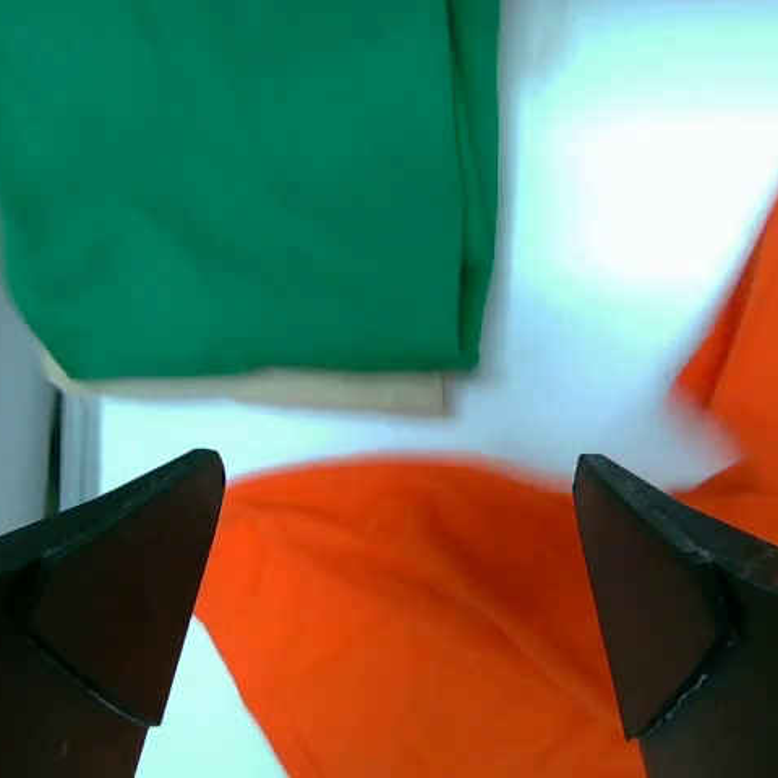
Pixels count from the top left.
**Question:** To slide the folded green t-shirt at x=235, y=179 to the nearest side edge of the photo, which way should it move, right or left?
**Answer:** left

**Question:** Assuming x increases rightward, does the folded green t-shirt at x=235, y=179 have a larger x-coordinate than the image's centre pixel?
**Answer:** no

